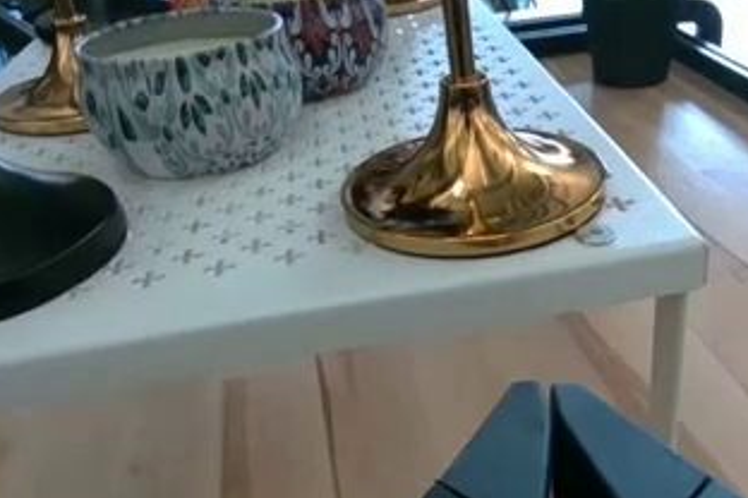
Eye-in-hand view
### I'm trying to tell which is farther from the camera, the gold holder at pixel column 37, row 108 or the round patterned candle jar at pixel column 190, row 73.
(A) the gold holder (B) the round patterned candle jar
(A)

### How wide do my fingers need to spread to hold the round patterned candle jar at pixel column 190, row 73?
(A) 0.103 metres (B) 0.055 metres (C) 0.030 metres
(B)

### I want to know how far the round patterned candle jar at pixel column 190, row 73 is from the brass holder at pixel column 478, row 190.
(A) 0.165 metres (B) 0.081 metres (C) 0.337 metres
(B)

